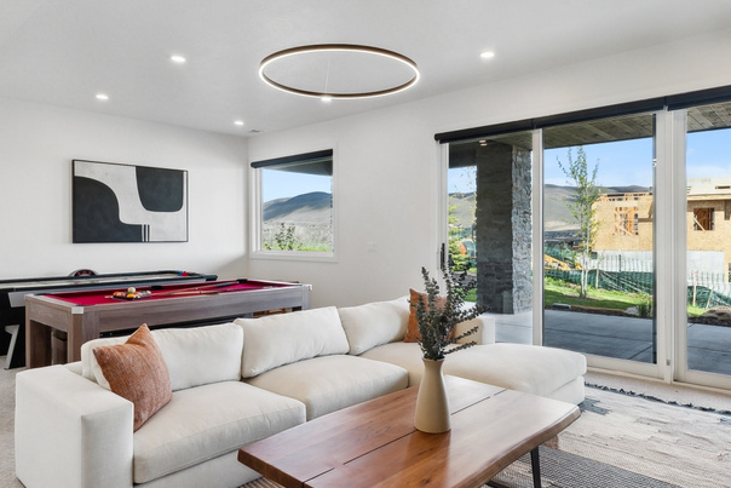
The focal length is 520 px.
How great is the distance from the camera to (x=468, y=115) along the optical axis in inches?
201

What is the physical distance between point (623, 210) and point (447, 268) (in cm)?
178

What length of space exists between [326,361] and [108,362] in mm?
1293

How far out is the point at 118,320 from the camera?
3846 millimetres

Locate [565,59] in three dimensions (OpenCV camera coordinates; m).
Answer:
(1.71, -1.56, 4.29)

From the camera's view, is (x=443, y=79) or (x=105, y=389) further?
(x=443, y=79)

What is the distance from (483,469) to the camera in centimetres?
173

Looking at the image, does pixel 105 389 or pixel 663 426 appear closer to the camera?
pixel 105 389

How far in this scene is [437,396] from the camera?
206 centimetres

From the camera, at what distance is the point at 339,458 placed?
1826 mm

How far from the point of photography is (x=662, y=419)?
315cm

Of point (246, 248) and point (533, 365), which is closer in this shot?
point (533, 365)

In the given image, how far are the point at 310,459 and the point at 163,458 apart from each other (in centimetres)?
67

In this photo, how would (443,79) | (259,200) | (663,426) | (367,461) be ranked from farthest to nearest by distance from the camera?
(259,200) > (443,79) > (663,426) > (367,461)

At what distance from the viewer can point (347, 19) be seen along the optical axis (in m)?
3.52

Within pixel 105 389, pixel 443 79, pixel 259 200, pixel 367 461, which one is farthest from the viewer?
pixel 259 200

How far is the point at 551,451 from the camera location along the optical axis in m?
2.72

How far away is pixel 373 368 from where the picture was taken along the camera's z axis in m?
3.09

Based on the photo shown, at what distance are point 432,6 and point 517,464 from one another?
277 centimetres

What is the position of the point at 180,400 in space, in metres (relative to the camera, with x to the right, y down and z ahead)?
(-0.86, 0.73, 2.49)

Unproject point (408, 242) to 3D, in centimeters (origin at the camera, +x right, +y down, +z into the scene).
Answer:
(48, -2, 557)

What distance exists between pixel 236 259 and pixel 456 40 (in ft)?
16.3

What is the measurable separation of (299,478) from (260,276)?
606 centimetres
